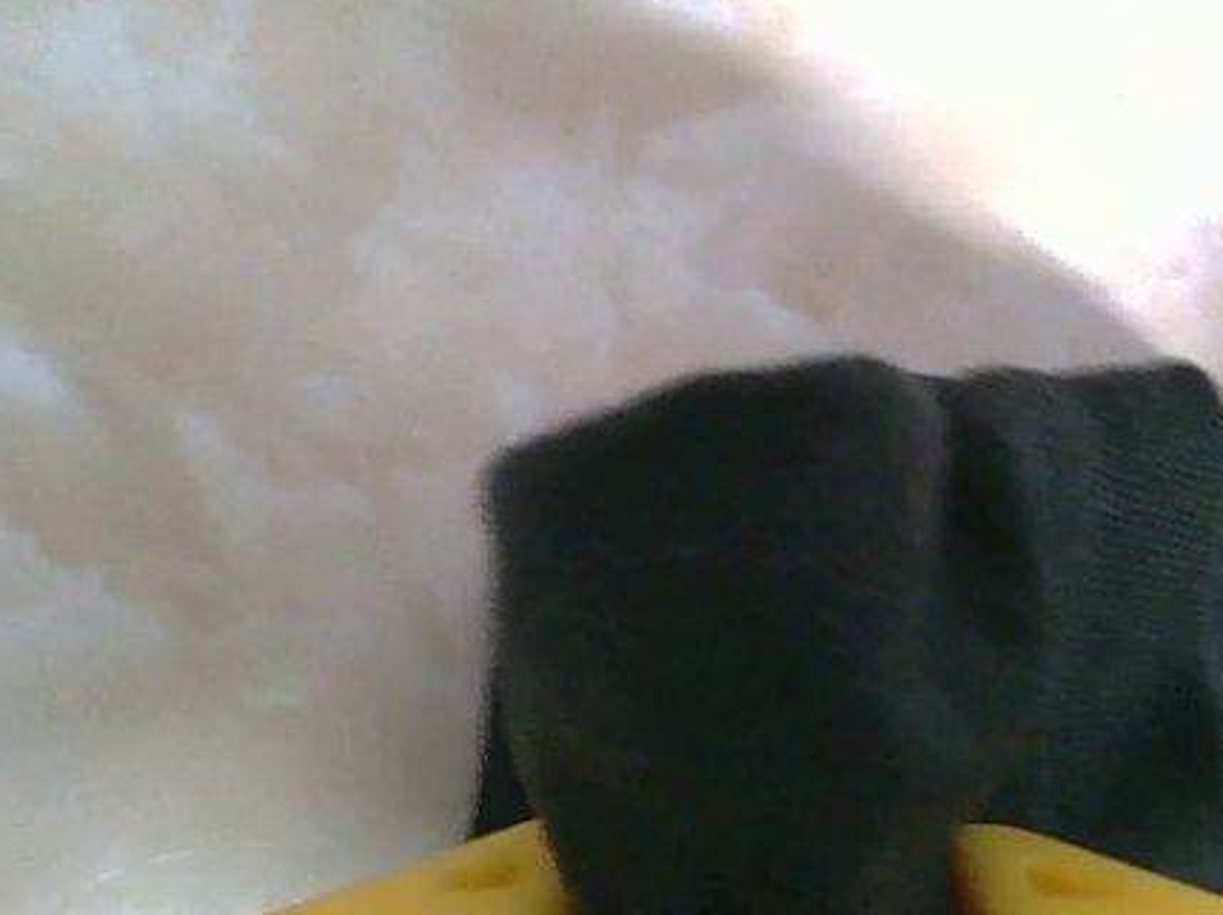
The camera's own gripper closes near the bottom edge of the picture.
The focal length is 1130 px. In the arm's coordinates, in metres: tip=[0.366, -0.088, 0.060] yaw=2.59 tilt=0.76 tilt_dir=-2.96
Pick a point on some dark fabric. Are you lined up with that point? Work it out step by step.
Dark fabric: pixel (833, 614)
Going straight down, the gripper lands at: (553, 769)
Error right in the image ≈ -0.008 m (measured in the arm's xy plane; from this camera angle, the point appears right of the landing spot)
Error up in the image ≈ 0.024 m
Image right, in the arm's axes = (cos(yaw), sin(yaw)) = (cos(2.59), sin(2.59)) = (-0.852, 0.524)
Image up, in the arm's axes = (-sin(yaw), cos(yaw)) = (-0.524, -0.852)
Move = error right × image right + error up × image up = -0.008 × (-0.852, 0.524) + 0.024 × (-0.524, -0.852) = (-0.006, -0.025) m
Goal = tip + move = (0.366, -0.088) + (-0.006, -0.025) = (0.360, -0.113) m
Distance to move = √((-0.006)² + (-0.025)²) = 0.026 m
Lined up (within 0.02 m)? 0.026 ≥ 0.02, so no
